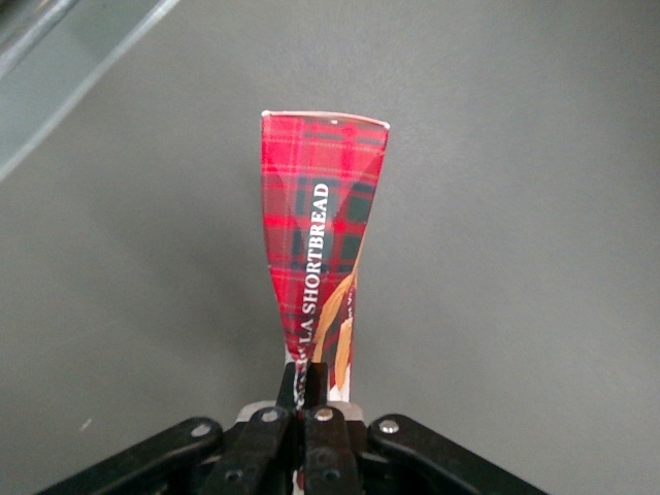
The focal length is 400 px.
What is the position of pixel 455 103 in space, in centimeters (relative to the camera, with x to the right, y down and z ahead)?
(9.1, -11.2, 29.8)

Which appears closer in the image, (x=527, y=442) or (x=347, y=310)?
(x=347, y=310)

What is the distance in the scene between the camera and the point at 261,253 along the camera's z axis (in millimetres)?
315

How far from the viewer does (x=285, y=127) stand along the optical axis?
13.5cm

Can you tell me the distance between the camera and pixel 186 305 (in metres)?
0.320

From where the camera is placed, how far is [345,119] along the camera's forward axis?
135 millimetres

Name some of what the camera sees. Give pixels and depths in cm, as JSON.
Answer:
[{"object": "red cookie box", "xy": [319, 227], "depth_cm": 13.3}]

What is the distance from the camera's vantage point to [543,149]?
12.03 inches

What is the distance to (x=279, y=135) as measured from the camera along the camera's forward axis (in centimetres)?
13.5

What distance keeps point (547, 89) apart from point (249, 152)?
0.749 feet

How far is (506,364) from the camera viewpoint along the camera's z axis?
33.6 cm

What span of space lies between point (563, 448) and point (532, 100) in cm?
29.7

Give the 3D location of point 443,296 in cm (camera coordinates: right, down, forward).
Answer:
(9.0, 3.5, 32.4)

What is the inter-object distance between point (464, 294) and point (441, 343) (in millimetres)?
46

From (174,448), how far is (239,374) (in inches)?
9.46

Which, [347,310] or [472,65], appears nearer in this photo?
[347,310]

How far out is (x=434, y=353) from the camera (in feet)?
1.093

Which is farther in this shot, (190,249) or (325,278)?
(190,249)
